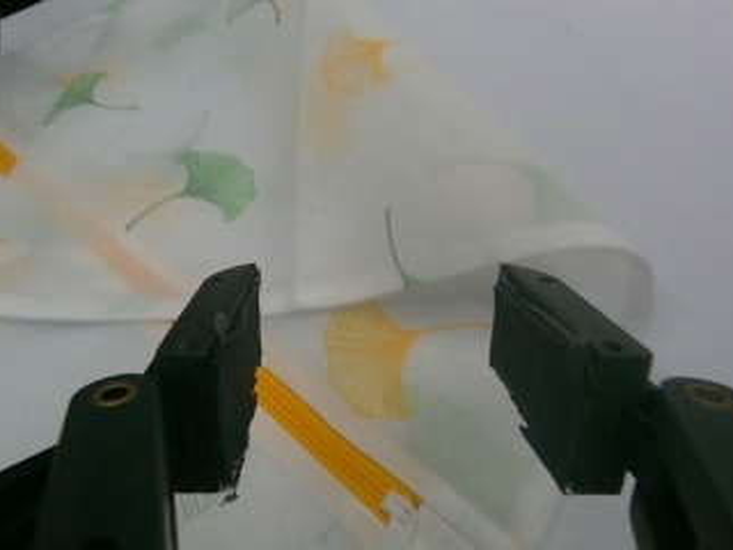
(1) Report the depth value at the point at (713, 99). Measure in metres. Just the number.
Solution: 0.246
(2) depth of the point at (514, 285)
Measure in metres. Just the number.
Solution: 0.095
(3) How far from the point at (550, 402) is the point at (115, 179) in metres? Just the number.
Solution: 0.229
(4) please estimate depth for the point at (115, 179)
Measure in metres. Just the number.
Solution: 0.238
